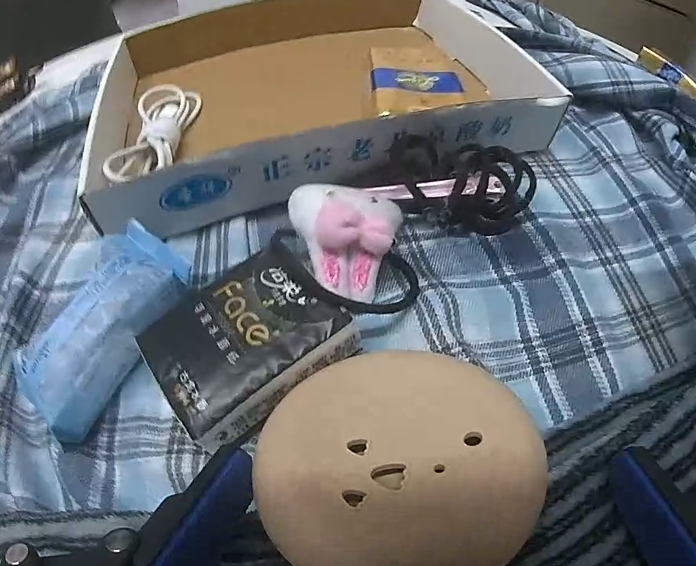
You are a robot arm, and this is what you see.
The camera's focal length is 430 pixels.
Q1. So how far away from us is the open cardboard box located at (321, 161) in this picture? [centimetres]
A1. It's about 18.0 centimetres away.

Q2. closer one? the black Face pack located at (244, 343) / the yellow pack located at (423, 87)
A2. The black Face pack is closest.

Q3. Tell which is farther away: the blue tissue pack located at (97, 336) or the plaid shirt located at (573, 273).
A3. The plaid shirt.

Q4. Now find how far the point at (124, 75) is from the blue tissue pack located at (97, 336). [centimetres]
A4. Close to 20.0 centimetres.

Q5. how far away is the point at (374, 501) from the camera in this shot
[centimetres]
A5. I'd say 8.3 centimetres.

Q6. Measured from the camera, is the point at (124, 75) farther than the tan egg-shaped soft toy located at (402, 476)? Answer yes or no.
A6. yes

